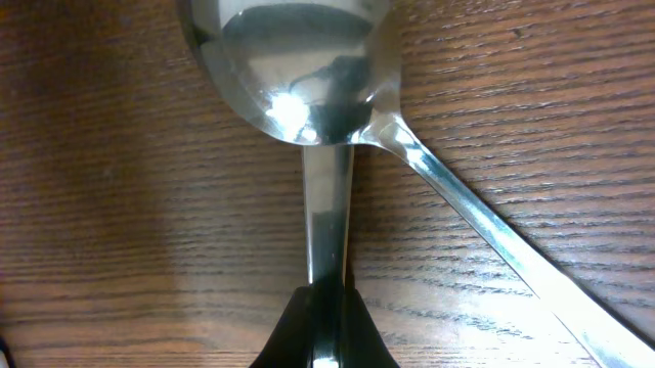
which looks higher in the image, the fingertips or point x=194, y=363 the fingertips
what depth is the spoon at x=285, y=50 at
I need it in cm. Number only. 7.9
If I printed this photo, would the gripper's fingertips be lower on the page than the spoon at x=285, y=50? yes
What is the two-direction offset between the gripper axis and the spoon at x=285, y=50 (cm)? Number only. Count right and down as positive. [-0.9, -6.7]
